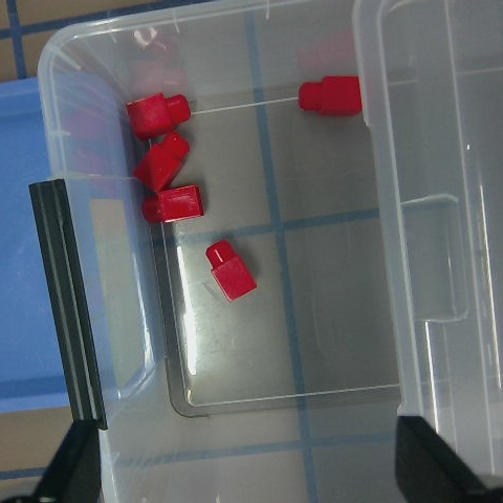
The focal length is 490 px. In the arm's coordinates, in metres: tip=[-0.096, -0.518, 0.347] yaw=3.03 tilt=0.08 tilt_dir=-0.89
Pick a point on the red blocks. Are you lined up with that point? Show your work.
Red blocks: pixel (231, 268)
Going straight down, the gripper lands at: (240, 293)
Error right in the image ≈ -0.010 m
Error up in the image ≈ 0.024 m
Image right, in the arm's axes = (cos(yaw), sin(yaw)) = (cos(3.03), sin(3.03)) = (-0.994, 0.111)
Image up, in the arm's axes = (-sin(yaw), cos(yaw)) = (-0.111, -0.994)
Move = error right × image right + error up × image up = -0.010 × (-0.994, 0.111) + 0.024 × (-0.111, -0.994) = (0.007, -0.025) m
New position = tip + move = (-0.096, -0.518) + (0.007, -0.025) = (-0.089, -0.543) m
Distance to move = √(0.007² + (-0.025)²) = 0.026 m
Lined up (within 0.02 m)? 0.026 ≥ 0.02, so no
